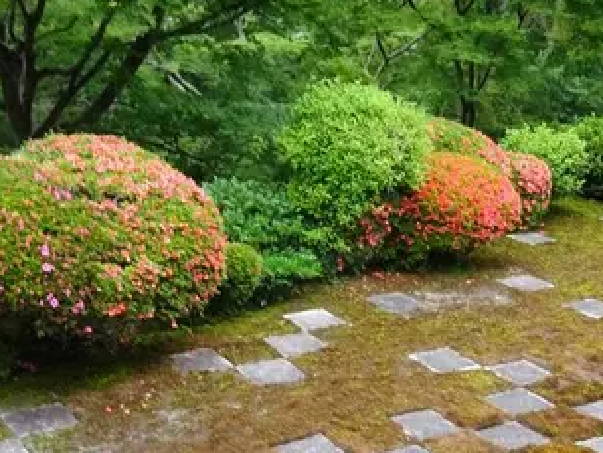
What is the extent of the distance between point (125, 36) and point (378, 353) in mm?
3690

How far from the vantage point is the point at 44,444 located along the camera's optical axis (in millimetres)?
4278

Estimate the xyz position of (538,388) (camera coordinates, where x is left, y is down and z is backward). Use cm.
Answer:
(-132, 90, -509)

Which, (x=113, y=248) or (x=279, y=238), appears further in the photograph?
(x=279, y=238)

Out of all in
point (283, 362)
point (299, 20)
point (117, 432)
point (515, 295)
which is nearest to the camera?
point (117, 432)

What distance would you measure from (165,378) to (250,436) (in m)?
0.86

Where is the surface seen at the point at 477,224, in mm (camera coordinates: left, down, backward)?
(-1397, -14, -7323)

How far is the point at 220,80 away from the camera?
859 centimetres

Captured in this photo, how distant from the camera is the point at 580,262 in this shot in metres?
7.94

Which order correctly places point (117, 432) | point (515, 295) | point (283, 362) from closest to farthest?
point (117, 432) → point (283, 362) → point (515, 295)

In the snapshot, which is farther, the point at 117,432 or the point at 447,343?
the point at 447,343

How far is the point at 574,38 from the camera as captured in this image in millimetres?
12316

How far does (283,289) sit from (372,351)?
3.86 feet

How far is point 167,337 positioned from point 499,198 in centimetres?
318

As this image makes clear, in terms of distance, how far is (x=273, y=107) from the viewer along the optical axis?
326 inches

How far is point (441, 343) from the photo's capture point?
582 cm

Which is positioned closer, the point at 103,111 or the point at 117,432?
the point at 117,432

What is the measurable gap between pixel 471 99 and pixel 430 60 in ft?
2.65

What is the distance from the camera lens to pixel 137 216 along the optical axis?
16.8 feet

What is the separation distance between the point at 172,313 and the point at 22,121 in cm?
418

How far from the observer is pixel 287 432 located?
14.7 feet

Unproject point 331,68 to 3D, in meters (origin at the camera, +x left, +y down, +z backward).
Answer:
(-0.34, -1.80, -10.61)

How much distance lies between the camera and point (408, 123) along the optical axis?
7597 mm
